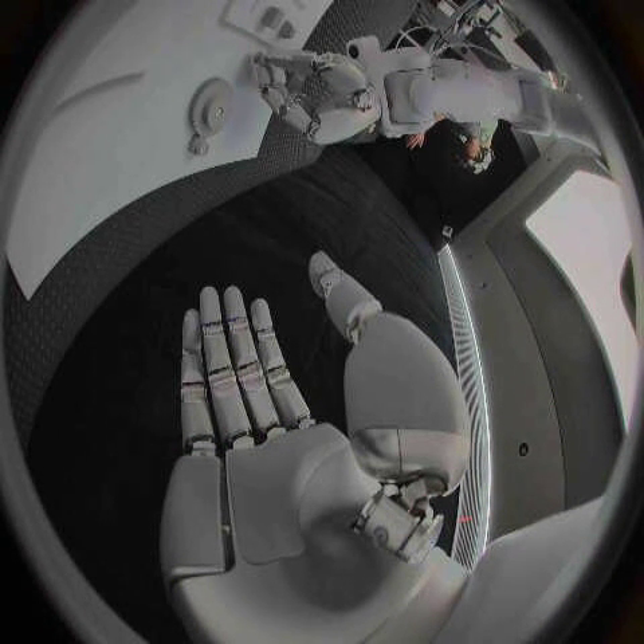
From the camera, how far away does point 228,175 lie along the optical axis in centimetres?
27.4

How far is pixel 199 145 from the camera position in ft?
0.494

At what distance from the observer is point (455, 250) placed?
2.283m

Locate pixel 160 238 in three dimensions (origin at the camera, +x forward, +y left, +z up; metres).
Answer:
(0.199, 0.235, 0.100)

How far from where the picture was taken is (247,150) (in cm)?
25.7

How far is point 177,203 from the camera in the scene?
19.9 centimetres

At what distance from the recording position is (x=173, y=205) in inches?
7.61

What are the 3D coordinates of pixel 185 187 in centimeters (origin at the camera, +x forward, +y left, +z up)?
(19.6, 19.3, 15.9)

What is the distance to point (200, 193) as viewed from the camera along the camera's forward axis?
0.235 m

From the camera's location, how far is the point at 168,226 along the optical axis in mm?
204

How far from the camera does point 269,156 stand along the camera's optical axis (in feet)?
1.164

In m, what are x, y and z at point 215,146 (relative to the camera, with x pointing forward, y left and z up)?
(0.188, 0.146, 0.201)

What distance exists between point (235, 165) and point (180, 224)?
0.137 meters
